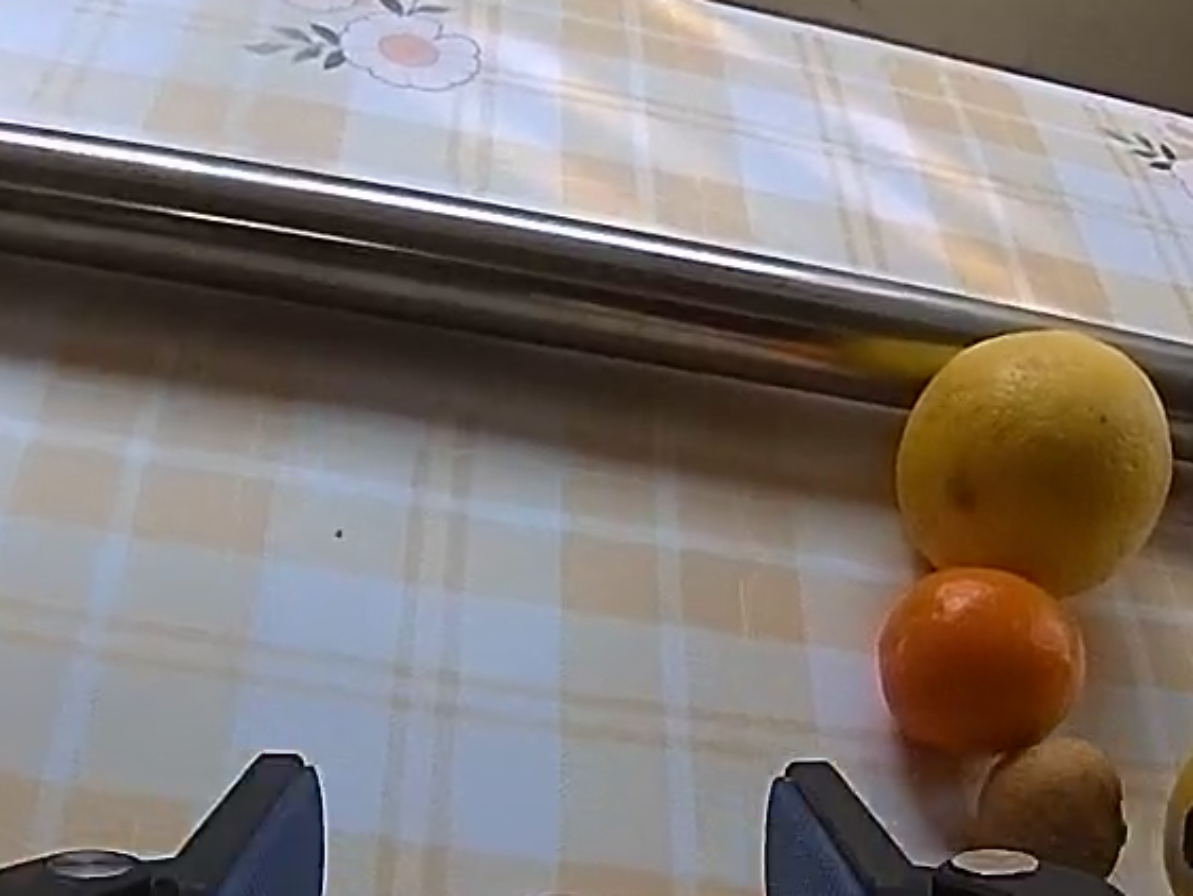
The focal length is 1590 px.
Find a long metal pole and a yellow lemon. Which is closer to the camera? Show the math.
Long metal pole: pixel (546, 281), depth ≈ 33.7 cm
Yellow lemon: pixel (1030, 463), depth ≈ 29.4 cm
Compare the depths: 29.4 < 33.7
Answer: yellow lemon
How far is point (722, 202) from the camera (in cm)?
41.2
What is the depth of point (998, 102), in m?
0.499
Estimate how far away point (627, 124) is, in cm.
43.1
